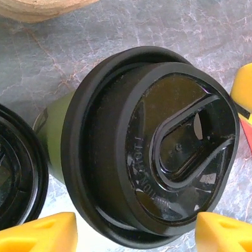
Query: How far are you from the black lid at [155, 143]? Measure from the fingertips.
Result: 3.1 cm
